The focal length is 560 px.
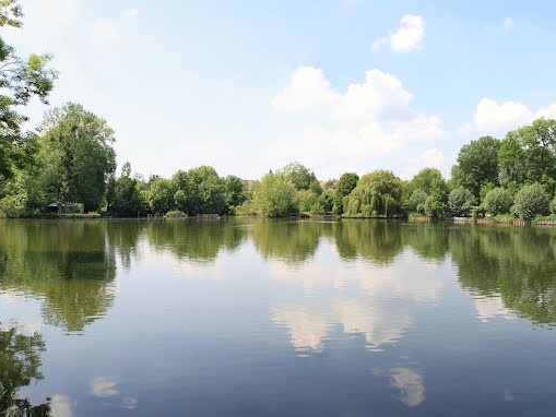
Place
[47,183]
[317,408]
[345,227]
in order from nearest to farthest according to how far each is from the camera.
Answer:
[317,408]
[345,227]
[47,183]

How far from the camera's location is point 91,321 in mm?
13139

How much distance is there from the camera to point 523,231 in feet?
172

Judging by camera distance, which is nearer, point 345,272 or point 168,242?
point 345,272

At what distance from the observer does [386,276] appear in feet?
69.3

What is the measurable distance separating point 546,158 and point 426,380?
7684 cm

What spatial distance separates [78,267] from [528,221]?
6177 cm

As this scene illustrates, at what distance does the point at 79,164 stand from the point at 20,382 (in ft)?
220

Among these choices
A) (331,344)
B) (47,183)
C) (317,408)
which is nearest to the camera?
(317,408)

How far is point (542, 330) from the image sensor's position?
13.0 m

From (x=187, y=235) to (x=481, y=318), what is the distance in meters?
33.1

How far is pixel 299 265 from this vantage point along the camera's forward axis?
24794 millimetres

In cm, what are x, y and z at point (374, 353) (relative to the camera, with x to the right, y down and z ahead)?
(185, 281, 1092)

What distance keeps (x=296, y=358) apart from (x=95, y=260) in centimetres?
1713

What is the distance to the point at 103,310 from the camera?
1445cm

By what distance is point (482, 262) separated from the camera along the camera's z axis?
26.2 m

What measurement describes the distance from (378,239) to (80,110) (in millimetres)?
49504

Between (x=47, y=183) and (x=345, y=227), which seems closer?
(x=345, y=227)

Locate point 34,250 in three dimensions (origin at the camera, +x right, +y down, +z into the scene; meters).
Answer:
(-12.98, 2.24, 29.07)

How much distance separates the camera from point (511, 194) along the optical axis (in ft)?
250

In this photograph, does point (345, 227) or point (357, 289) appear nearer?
point (357, 289)

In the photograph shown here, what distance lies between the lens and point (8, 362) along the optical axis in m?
9.68

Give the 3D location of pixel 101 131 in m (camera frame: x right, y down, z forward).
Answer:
(-24.98, -10.83, 77.37)
